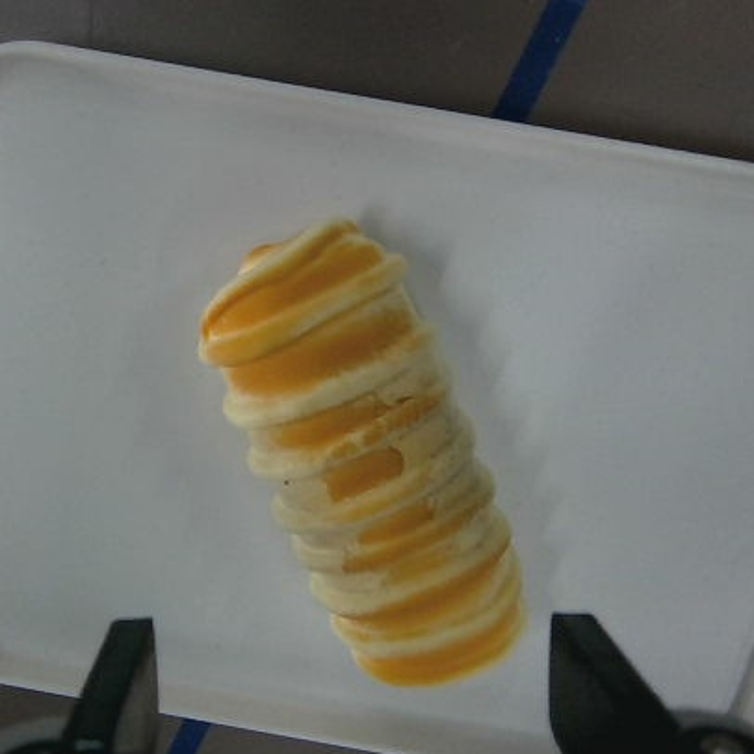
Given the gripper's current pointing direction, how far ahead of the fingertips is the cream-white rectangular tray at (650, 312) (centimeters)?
About 11.2 cm.
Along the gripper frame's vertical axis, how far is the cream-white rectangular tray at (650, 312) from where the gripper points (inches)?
2.1 in up.
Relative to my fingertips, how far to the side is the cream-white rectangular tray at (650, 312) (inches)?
3.9 in right.
